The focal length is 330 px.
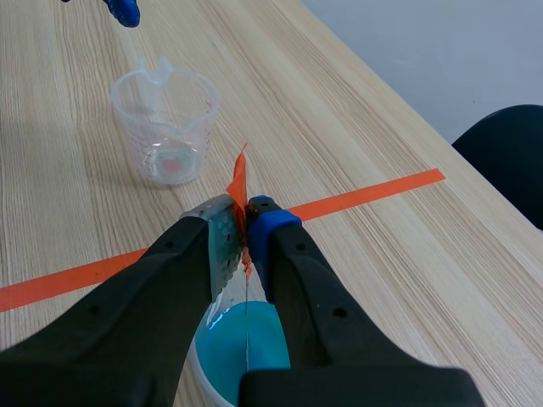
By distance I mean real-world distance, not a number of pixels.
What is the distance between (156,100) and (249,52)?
0.260 m

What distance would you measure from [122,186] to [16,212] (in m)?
0.091

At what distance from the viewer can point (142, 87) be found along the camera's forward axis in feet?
1.047

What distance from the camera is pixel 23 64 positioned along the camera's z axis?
1.374ft

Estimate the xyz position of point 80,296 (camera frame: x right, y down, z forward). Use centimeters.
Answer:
(-15.5, 7.5, 25.9)

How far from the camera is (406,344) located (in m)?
0.287

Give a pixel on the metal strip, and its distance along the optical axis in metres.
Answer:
[246,292], 0.288 metres

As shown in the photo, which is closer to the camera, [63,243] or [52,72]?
[63,243]

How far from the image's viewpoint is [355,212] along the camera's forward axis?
0.371m

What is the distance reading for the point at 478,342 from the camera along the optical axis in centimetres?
30.1

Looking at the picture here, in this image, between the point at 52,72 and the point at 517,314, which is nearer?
the point at 517,314

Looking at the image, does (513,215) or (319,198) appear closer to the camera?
(319,198)

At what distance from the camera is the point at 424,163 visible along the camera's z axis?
0.450 meters

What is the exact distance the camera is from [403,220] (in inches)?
14.88

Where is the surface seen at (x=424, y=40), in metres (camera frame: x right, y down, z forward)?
(0.369, -0.403, 0.819)

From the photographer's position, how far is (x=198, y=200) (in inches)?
13.35

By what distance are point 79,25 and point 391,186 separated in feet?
1.689

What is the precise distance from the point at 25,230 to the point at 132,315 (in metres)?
0.292
